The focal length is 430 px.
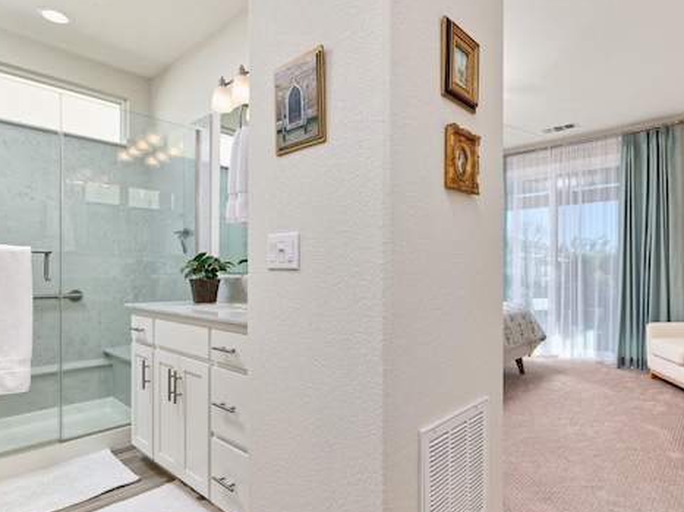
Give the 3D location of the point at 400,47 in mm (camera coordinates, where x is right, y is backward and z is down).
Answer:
(155, -1102, -535)

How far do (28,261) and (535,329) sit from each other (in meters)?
4.01

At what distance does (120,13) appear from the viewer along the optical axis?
9.74 feet

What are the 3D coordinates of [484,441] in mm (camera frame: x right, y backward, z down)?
(494, -1409, 642)

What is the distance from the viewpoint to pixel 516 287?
17.5 ft

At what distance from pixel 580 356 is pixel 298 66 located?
4.90 m

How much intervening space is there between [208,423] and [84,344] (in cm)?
167

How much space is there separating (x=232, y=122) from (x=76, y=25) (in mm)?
1228

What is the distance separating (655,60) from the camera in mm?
3090

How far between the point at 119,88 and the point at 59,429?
2.63 meters

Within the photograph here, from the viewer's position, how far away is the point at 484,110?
1467 mm

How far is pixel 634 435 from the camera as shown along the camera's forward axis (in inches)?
99.4

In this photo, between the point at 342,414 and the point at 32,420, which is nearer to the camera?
the point at 342,414

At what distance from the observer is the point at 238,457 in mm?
1666

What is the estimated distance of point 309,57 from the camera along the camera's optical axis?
127cm

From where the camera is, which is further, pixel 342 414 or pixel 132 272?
pixel 132 272

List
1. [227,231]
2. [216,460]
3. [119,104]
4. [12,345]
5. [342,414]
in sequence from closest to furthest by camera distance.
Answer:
[342,414], [216,460], [12,345], [227,231], [119,104]

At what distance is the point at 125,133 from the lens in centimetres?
331

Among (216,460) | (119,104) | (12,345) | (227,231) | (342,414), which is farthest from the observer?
(119,104)

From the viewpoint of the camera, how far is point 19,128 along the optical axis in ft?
9.80

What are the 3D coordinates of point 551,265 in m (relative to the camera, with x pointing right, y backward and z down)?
(2.62, -5.07, 0.12)

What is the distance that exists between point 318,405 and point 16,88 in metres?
3.44

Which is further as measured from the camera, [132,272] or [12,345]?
[132,272]
